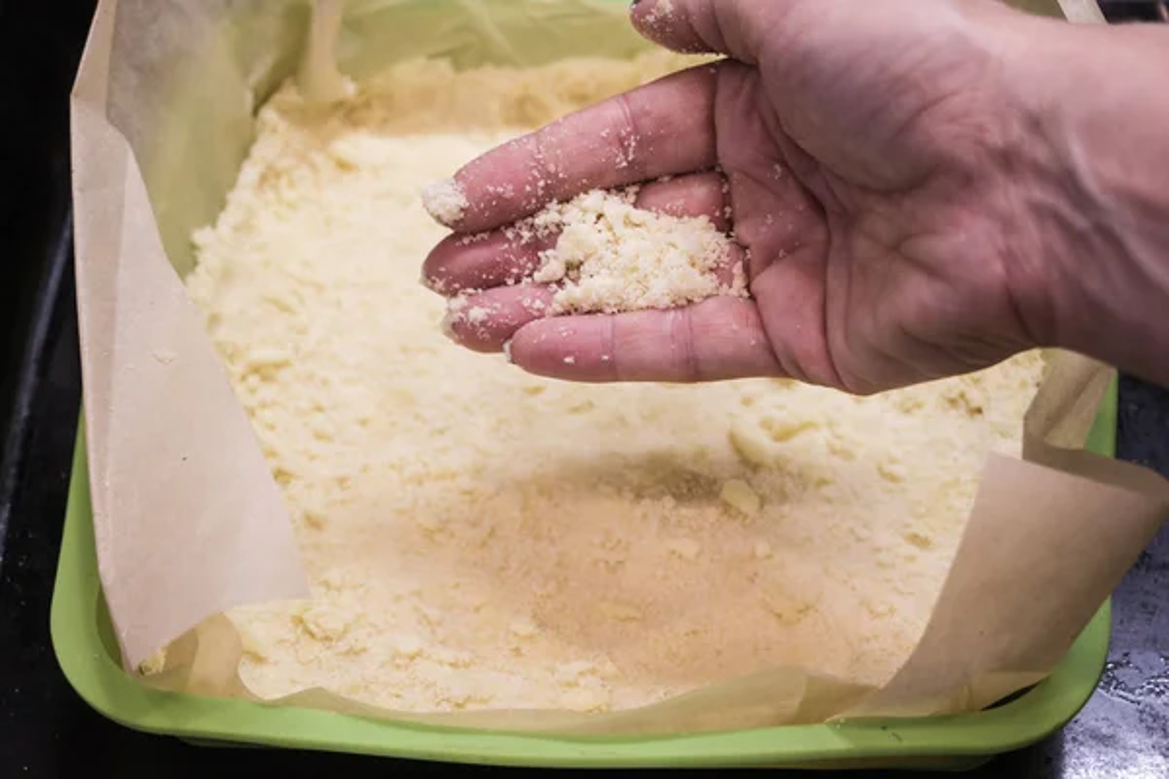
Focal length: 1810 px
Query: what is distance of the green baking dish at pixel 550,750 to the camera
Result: around 0.435 metres
